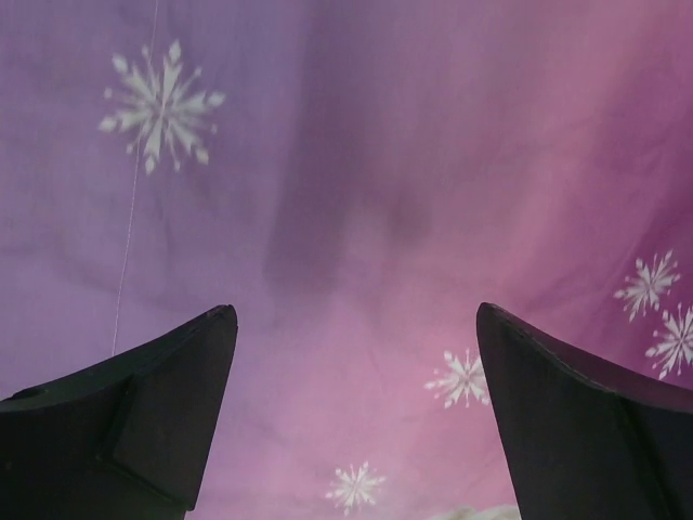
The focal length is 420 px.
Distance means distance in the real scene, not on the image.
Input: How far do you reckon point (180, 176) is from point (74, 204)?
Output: roughly 4.1 cm
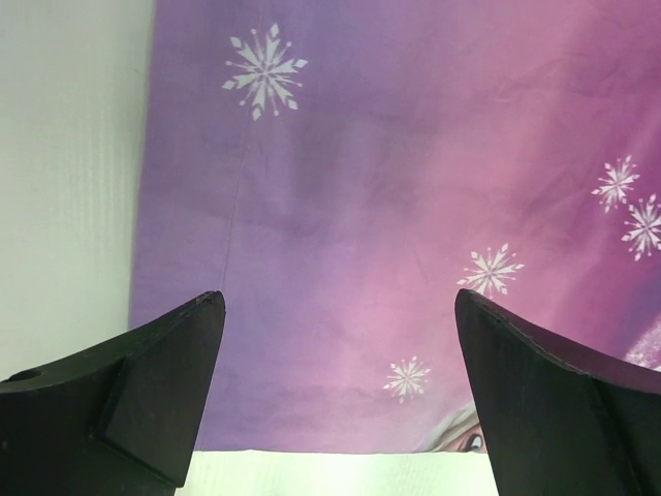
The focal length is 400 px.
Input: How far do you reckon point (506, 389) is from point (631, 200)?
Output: roughly 23.0 cm
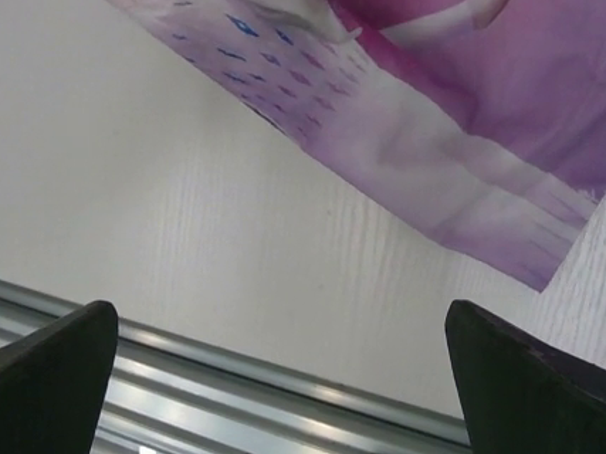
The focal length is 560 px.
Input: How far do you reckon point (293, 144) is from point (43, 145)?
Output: roughly 18.3 cm
